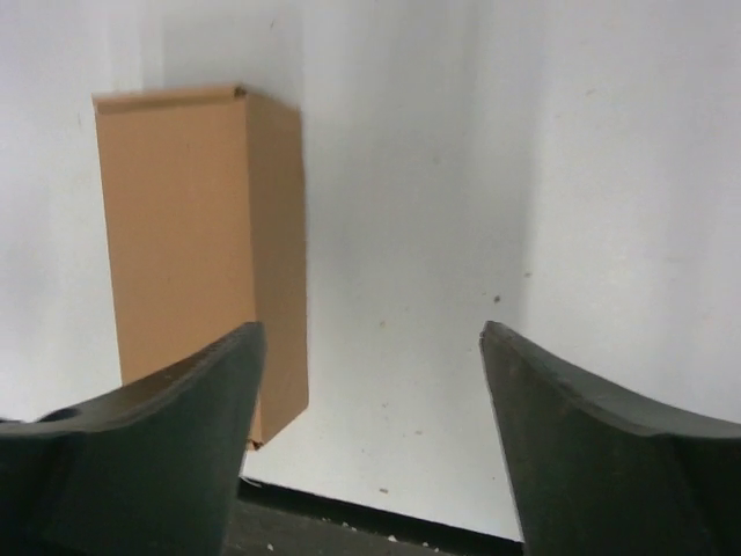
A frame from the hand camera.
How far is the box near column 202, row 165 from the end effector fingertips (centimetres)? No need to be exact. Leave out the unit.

13

